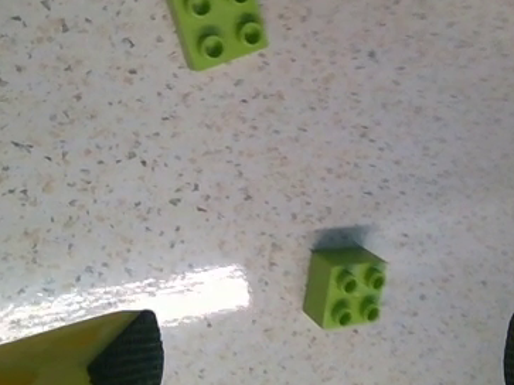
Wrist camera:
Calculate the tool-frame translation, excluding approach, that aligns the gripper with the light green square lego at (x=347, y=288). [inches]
right 0.3 inches, down 4.1 inches
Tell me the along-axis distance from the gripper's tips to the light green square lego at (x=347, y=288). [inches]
5.0 inches
